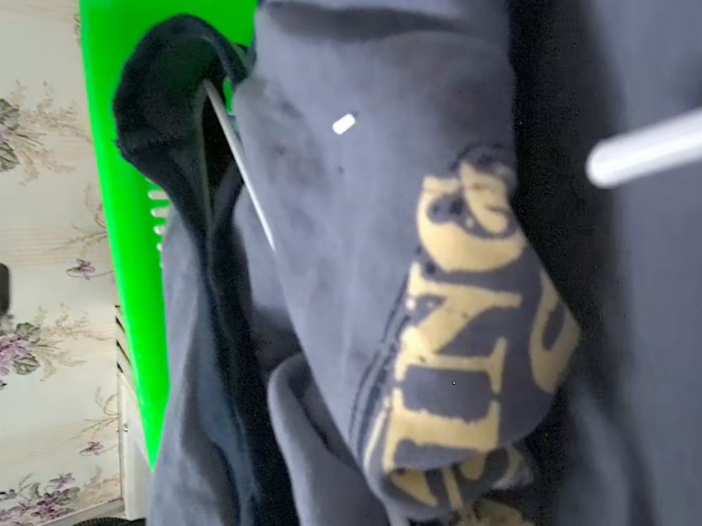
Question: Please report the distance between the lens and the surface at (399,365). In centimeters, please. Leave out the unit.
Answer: 8.7

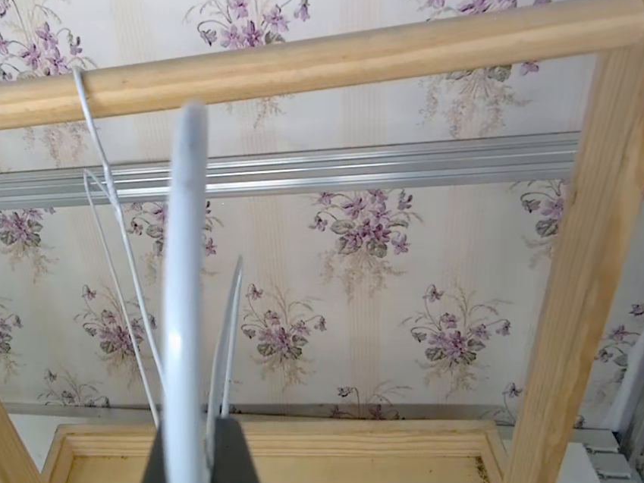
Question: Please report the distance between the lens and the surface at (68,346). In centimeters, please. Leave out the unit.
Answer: 73.4

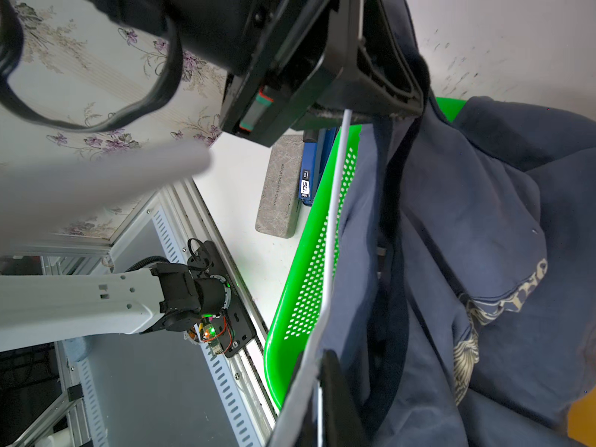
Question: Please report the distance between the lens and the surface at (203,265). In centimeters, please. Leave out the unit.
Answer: 49.0

